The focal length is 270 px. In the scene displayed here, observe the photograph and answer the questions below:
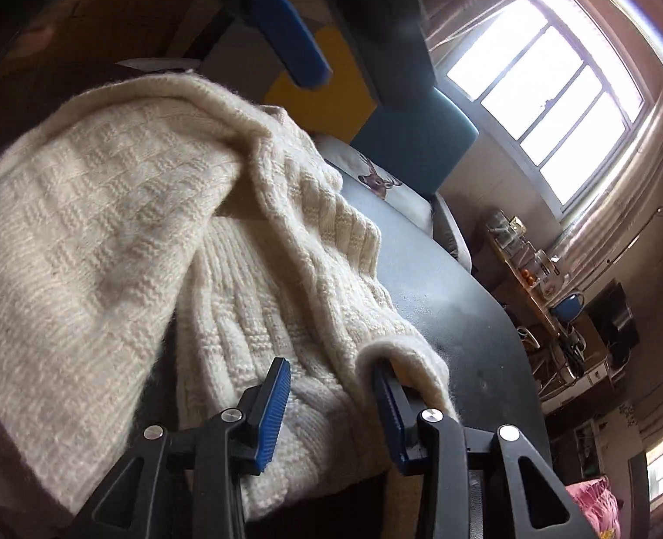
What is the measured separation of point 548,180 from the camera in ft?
3.435

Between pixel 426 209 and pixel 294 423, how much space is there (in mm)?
918

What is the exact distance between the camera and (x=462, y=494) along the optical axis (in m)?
0.040

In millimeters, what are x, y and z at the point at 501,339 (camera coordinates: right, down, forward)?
(349, 135, 456)

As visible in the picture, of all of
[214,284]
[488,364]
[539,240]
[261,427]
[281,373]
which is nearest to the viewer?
[261,427]

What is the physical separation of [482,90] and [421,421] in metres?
1.477

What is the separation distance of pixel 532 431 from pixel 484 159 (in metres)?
1.184

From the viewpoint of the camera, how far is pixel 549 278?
0.967m

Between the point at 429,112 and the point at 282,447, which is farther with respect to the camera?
the point at 429,112

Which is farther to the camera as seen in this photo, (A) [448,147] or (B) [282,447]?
(A) [448,147]

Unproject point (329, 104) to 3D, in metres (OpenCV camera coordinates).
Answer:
(-0.005, -0.610, 0.853)

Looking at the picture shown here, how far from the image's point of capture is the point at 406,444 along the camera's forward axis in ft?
0.211

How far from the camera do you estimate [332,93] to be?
0.837 m

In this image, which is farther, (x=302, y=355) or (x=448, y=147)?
(x=448, y=147)

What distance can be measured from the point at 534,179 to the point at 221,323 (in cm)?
154.5

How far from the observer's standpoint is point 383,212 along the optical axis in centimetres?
50.2

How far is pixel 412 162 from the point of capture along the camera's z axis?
90.5 centimetres

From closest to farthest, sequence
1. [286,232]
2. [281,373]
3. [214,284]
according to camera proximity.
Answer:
[281,373] < [214,284] < [286,232]

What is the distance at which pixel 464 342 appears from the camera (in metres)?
0.349

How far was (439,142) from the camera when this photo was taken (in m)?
0.867

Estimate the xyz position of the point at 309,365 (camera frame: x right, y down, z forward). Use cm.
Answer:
(-1.1, 5.0, 13.2)

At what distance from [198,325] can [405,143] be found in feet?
3.180

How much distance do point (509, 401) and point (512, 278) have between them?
786mm
